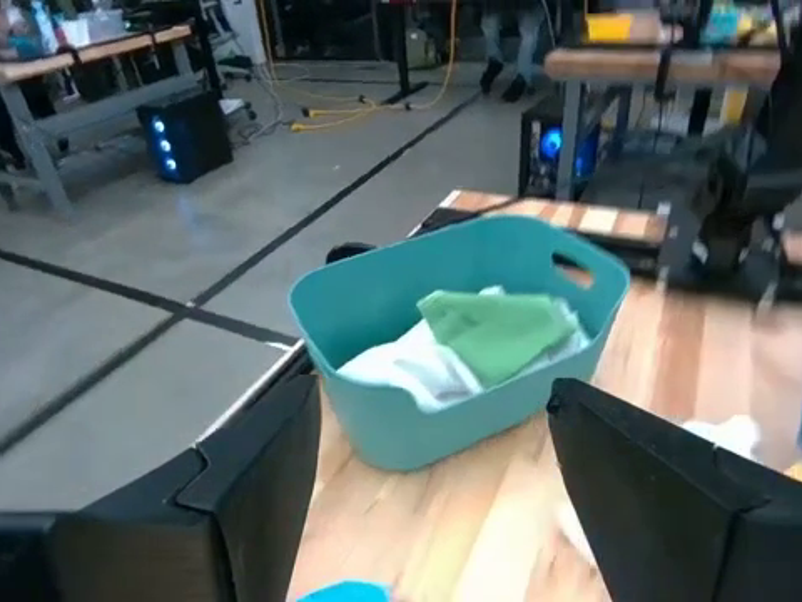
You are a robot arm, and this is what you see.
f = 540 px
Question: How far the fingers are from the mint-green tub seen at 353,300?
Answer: 43.5 centimeters.

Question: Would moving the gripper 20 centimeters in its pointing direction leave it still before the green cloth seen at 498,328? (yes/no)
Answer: Yes.

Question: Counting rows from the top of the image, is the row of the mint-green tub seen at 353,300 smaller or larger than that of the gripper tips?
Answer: Smaller.

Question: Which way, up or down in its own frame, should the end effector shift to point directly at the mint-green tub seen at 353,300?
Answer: Down.

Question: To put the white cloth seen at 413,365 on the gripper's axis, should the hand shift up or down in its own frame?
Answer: Down.

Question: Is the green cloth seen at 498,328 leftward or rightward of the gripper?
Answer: Right.

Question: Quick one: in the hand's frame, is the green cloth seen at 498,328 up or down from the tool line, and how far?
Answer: Down 13.0 centimeters.

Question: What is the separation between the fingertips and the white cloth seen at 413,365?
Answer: 34.8 centimeters.

